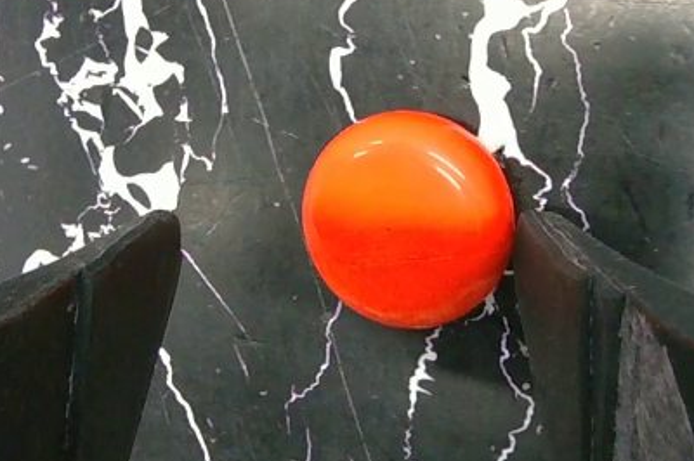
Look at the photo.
Side to side, the width of the glossy orange-red round disc is about 0.047 meters.
From the viewpoint of this photo, the glossy orange-red round disc is 0.143 meters away.
